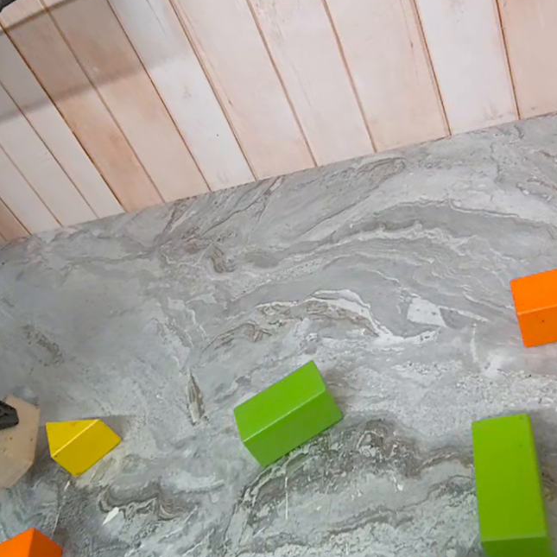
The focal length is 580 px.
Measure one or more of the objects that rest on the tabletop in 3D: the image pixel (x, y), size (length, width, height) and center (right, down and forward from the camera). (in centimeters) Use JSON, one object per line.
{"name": "green block", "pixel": [289, 414], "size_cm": [6.0, 2.7, 3.1], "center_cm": [0.9, 8.6, 37.6]}

